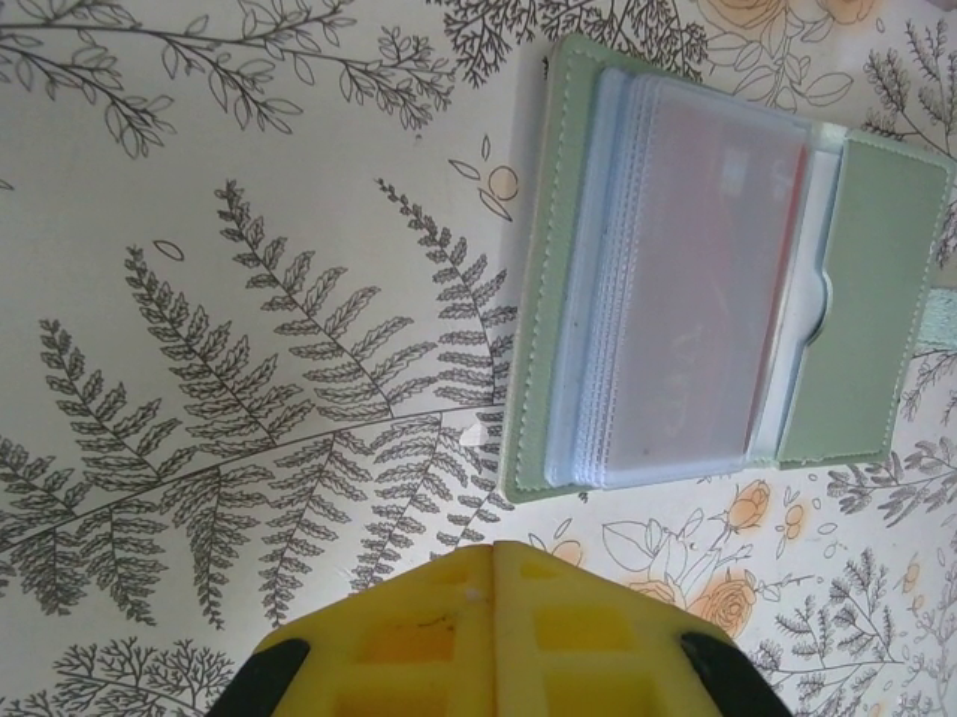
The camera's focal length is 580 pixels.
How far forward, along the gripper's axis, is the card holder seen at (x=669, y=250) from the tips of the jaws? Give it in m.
About 0.065 m.
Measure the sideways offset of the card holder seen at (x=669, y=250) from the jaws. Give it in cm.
4.1 cm to the right.
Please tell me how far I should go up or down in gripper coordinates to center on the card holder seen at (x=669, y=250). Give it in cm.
3.5 cm up.
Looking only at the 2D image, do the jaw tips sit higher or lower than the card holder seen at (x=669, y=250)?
Lower.
